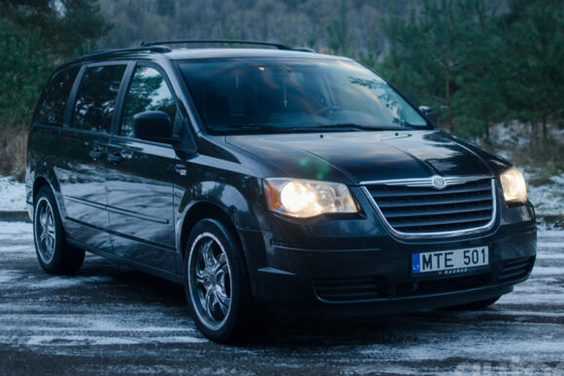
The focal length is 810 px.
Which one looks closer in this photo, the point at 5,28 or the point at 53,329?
the point at 53,329

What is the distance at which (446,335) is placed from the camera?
199 inches

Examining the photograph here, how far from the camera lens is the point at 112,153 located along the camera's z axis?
6058mm

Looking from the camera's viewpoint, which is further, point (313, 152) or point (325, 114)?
point (325, 114)

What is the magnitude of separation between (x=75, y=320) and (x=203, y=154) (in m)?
1.50

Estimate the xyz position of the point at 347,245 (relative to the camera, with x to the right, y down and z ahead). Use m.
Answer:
(0.35, 0.31, 4.33)

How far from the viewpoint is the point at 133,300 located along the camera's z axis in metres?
6.17

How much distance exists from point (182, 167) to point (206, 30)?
71.3 metres

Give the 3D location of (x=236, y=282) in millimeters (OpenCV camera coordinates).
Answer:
(-259, 536, 4615)

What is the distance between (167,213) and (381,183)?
157 cm

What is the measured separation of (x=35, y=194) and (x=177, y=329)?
3.04m

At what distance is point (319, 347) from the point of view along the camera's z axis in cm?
479

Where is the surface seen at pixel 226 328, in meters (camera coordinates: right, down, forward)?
(-0.32, 0.82, 4.77)

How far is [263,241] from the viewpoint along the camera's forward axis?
4440 millimetres

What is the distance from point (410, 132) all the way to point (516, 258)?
1.19m

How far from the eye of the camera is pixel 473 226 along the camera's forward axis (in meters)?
4.70

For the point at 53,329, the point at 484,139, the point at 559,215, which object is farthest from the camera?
the point at 484,139

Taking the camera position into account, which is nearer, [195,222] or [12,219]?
[195,222]

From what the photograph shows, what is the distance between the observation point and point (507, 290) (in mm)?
4991

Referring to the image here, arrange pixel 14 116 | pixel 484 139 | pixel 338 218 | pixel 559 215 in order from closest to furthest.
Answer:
pixel 338 218 → pixel 559 215 → pixel 14 116 → pixel 484 139

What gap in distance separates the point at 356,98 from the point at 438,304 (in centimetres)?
197

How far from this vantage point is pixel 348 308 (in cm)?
447

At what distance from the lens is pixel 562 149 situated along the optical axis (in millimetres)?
15792
